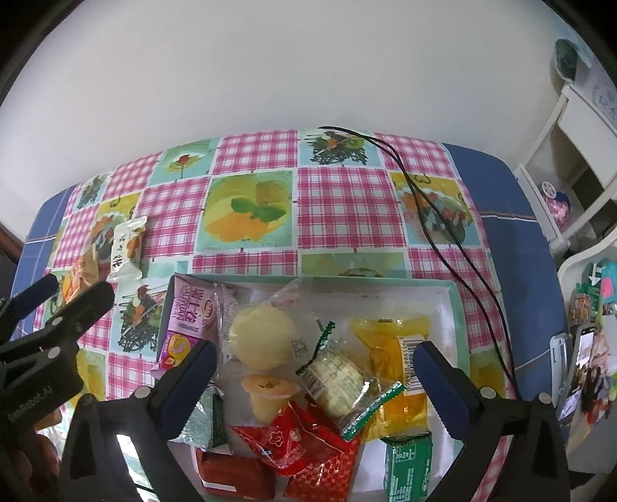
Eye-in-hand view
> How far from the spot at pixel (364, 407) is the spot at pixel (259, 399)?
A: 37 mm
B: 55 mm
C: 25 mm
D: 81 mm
D
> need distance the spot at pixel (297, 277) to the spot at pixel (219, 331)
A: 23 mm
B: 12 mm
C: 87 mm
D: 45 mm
C
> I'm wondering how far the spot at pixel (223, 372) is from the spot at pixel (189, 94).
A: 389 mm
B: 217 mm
A
